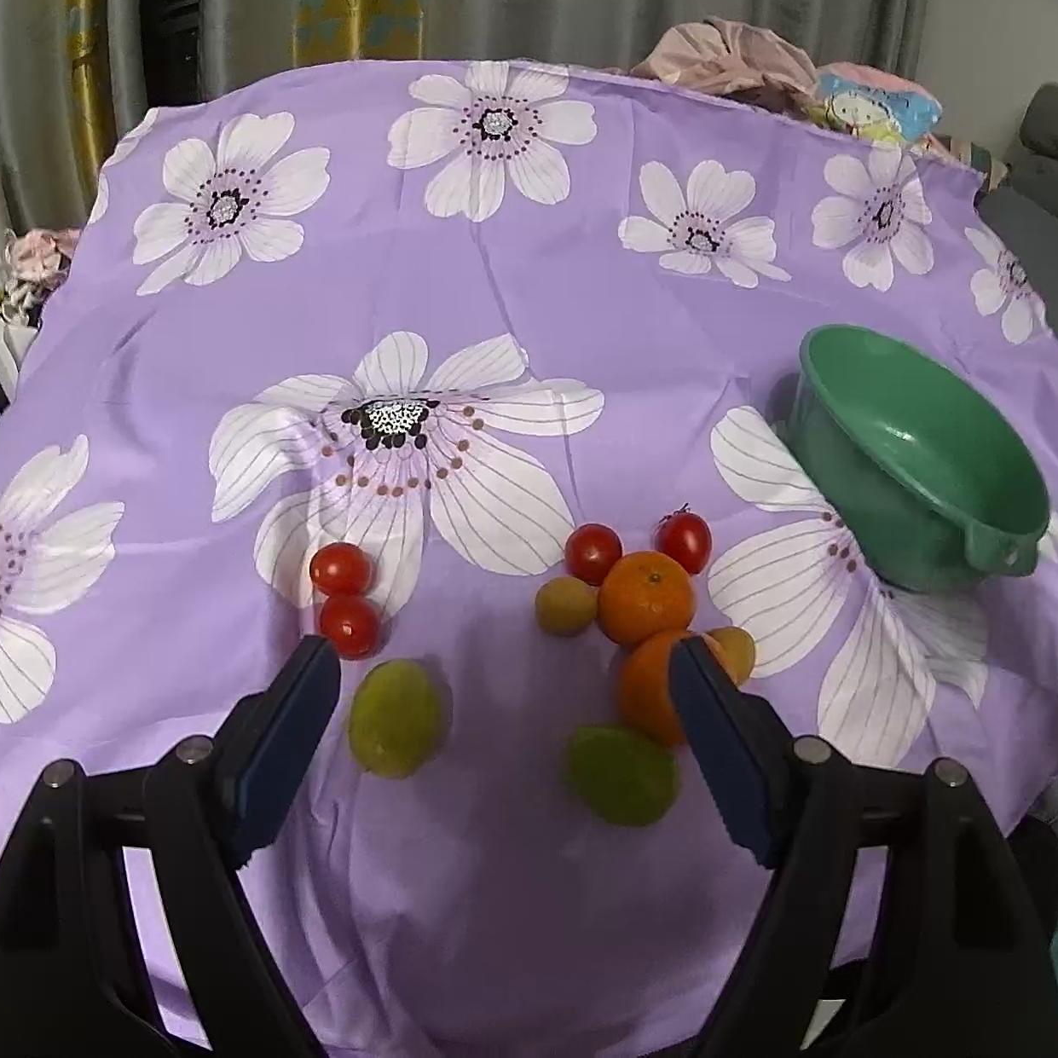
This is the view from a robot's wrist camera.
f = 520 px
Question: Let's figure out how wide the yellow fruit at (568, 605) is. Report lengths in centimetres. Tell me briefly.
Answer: Around 2.6 cm, I'd say.

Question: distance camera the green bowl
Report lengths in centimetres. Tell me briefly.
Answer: Roughly 31.2 cm from the viewpoint.

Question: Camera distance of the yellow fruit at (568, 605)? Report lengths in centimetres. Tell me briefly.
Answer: Around 21.6 cm.

